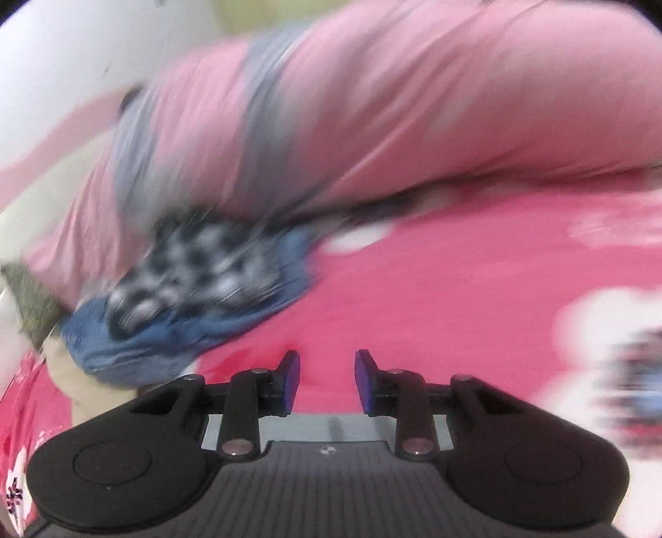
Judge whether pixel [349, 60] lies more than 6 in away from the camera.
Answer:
yes
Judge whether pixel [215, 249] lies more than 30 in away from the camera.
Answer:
no
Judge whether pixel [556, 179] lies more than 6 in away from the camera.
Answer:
yes
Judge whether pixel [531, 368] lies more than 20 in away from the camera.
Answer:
no
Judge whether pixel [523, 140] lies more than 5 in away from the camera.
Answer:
yes
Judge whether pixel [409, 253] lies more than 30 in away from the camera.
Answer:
no
